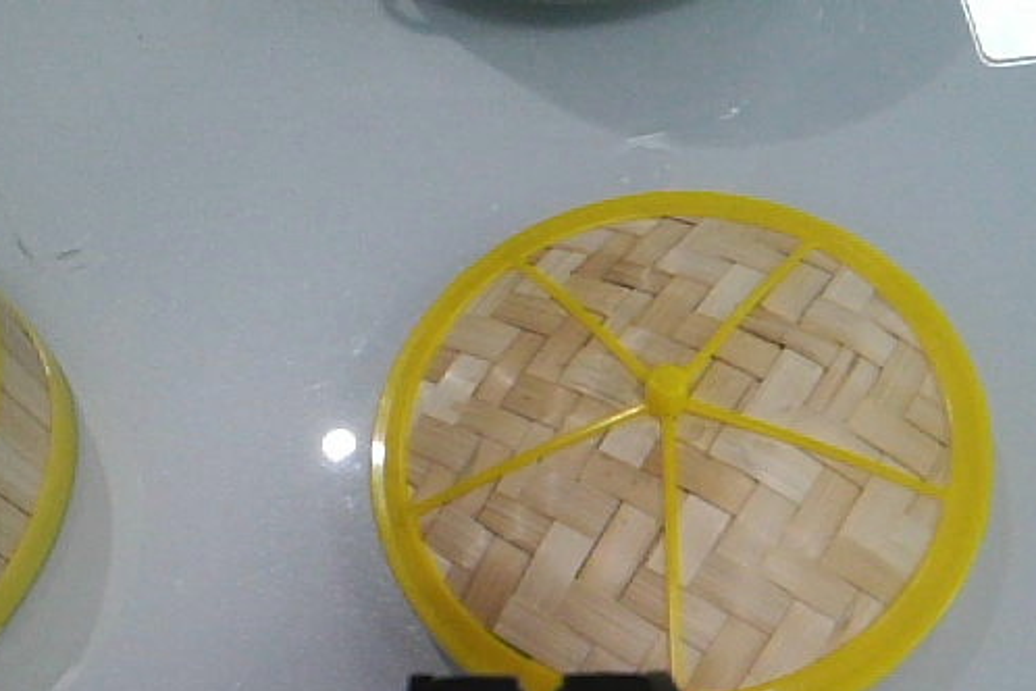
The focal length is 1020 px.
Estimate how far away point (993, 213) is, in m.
0.419
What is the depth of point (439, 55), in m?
0.493
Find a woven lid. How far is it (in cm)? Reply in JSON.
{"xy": [683, 431], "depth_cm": 34.6}
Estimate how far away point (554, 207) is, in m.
0.445
